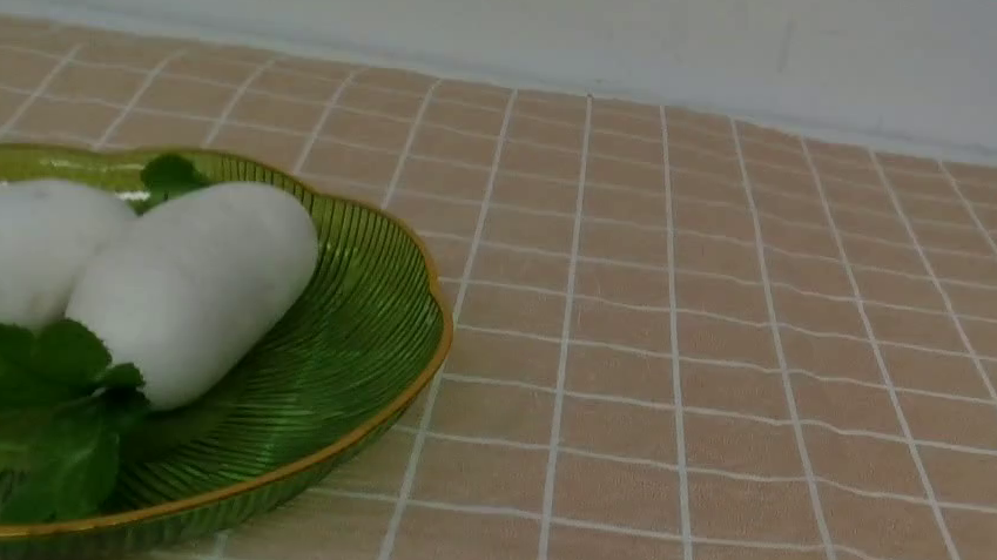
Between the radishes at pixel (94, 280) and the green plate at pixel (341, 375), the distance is 0.09 metres.
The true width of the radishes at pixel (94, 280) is 0.06 metres.
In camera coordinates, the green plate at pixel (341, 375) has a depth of 0.40 metres.
